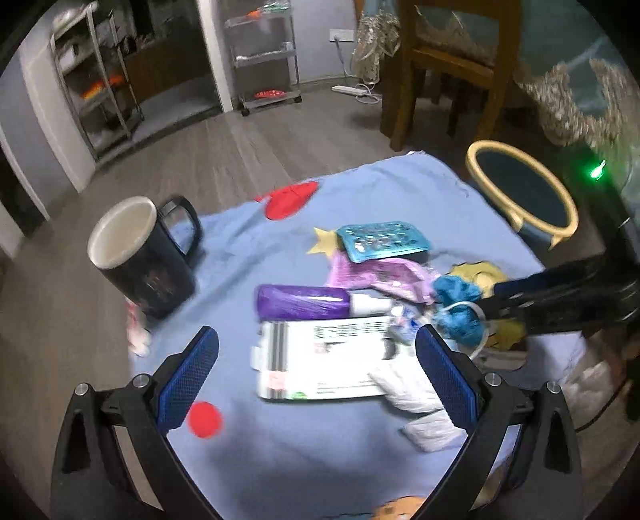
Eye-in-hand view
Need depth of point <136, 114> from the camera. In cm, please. 145.8 cm
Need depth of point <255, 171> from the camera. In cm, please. 79.8 cm
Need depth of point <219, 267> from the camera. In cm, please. 27.3 cm
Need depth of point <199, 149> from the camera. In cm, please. 96.2 cm
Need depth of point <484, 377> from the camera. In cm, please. 6.4 cm
